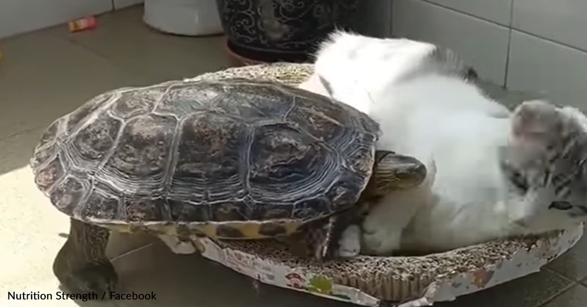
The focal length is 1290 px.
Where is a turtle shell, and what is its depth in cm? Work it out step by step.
Location: (206, 158)
Endpoints: (32, 163), (373, 153)
Apparent span = sqrt((373 - 32)^2 + (163 - 153)^2) = 341 px
True span: about 24.0 cm
Depth = focal length * true span / apparent span = 1290 * 24.0 / 341 = 90.8 cm
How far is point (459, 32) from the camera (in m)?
1.27
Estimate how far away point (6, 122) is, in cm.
123.2
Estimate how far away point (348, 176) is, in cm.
89.2
